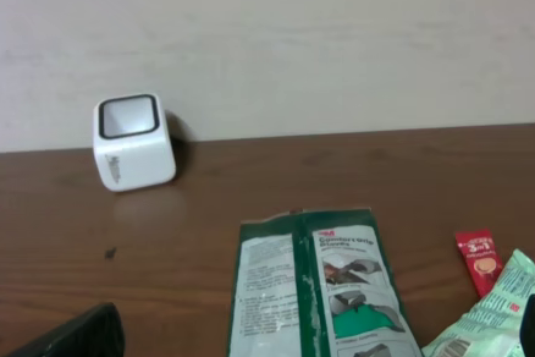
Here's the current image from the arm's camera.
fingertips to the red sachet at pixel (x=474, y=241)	31 centimetres
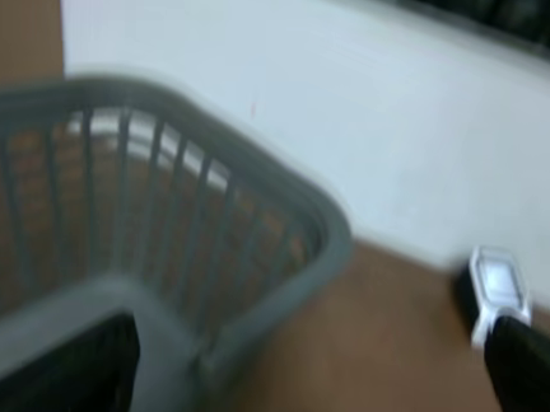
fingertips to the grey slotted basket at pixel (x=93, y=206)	44 centimetres
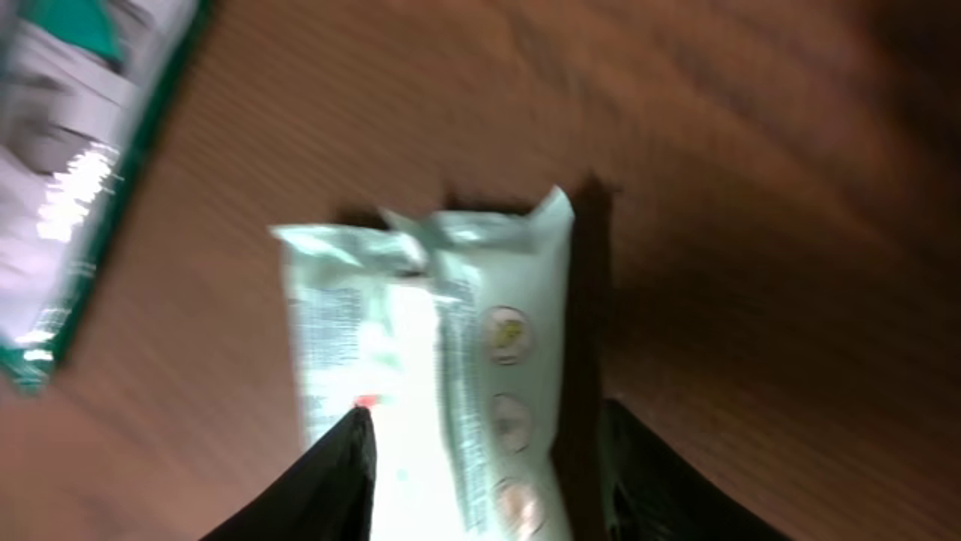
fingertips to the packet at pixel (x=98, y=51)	18 centimetres
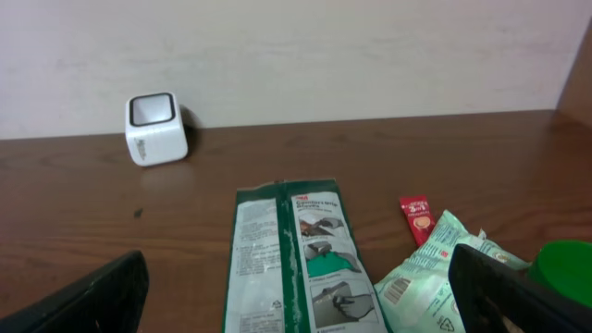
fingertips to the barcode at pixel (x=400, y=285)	20 centimetres
